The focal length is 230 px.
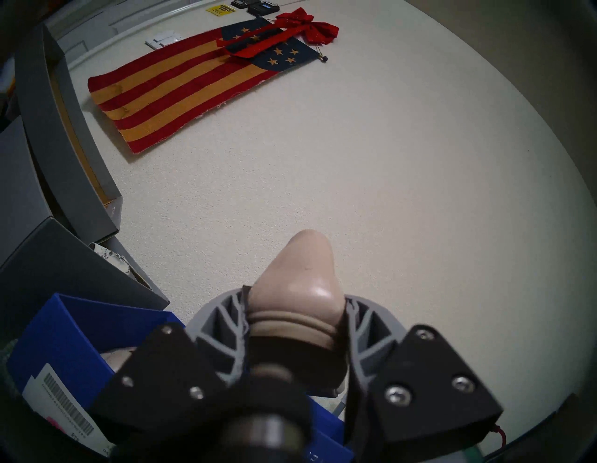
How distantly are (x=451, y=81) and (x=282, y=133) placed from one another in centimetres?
92.4

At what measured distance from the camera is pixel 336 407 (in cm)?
37.8

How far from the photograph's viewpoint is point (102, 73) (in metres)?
0.573

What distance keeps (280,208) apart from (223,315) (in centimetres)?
44.9

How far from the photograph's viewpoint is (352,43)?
84.4cm

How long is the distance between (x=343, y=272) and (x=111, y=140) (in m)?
0.659

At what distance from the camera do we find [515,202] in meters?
0.722

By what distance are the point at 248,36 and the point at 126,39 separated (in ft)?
1.534

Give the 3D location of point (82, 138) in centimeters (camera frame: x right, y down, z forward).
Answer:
(-35.3, -14.8, 30.9)

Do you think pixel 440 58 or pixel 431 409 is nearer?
pixel 431 409

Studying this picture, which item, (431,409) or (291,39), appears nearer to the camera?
(431,409)

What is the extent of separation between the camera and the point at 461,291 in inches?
21.59

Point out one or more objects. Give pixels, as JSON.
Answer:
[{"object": "blue box", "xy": [75, 322]}, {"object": "flat", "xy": [301, 275]}]

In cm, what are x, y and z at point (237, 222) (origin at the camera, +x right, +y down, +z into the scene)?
(-12.9, -1.1, 50.0)

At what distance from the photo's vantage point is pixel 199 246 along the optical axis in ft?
1.529

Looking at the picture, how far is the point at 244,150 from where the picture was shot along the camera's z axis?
0.567m

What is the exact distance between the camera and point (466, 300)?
1.782 ft

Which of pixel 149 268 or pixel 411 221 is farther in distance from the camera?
pixel 411 221
